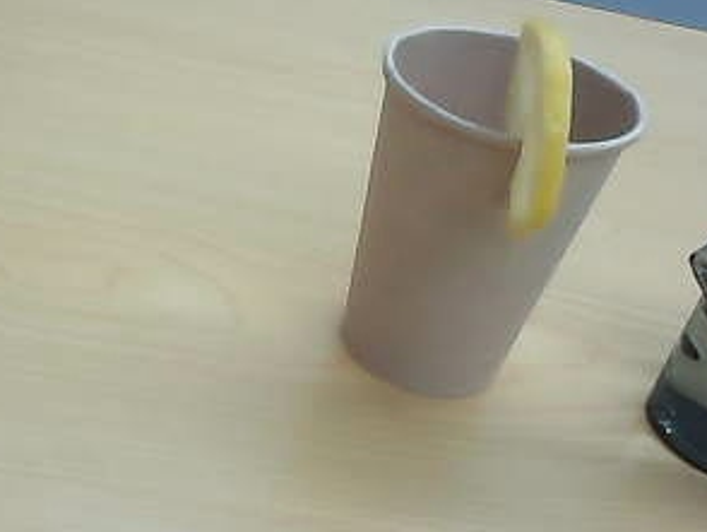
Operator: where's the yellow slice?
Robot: it's hooked over the rim of the cup.
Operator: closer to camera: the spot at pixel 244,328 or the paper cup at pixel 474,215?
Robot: paper cup at pixel 474,215
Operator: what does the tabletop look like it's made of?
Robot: light wood or wood-look laminate
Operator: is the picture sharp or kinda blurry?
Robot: a bit soft and blurry
